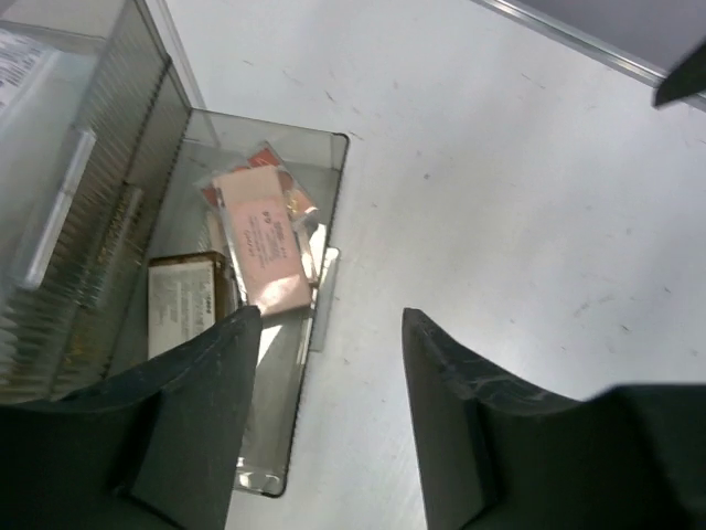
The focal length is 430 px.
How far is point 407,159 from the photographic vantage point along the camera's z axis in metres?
0.356

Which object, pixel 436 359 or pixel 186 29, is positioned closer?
pixel 436 359

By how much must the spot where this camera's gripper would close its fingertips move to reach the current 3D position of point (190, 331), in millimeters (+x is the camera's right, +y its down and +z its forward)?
(-96, 24, 134)

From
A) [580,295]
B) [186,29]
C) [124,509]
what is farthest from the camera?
[186,29]

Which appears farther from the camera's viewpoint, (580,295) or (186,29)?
(186,29)

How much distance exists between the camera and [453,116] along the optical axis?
0.370m

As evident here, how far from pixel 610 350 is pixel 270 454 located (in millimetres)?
265

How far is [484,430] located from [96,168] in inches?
9.12

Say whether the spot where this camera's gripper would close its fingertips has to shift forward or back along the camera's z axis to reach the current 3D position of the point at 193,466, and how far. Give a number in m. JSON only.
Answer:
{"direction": "back", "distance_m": 0.059}

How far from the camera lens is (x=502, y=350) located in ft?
1.062

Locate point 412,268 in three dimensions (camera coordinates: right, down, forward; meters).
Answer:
(0.052, 0.000, 0.334)

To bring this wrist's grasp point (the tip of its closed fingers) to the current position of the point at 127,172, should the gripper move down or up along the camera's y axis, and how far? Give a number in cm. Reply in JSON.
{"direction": "up", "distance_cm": 7.4}

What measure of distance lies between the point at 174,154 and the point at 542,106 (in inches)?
12.34

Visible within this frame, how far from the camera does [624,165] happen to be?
0.371m

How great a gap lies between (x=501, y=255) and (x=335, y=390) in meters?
0.166

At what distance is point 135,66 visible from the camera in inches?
9.39

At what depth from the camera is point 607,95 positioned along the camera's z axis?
38.8cm

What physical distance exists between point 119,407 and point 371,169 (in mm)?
309

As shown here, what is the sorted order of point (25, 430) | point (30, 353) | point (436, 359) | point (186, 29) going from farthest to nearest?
point (186, 29)
point (30, 353)
point (436, 359)
point (25, 430)

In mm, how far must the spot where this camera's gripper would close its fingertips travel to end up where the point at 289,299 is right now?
170

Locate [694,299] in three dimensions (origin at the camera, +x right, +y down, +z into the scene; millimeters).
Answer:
(283, 25, 346)

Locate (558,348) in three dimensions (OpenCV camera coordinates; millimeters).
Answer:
(163, 60, 327)

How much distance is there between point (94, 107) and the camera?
0.210 metres

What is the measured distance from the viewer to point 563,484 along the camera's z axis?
46mm

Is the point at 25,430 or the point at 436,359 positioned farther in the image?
the point at 436,359

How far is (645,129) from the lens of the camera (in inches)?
15.04

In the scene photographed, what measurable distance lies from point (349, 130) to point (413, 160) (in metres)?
0.058
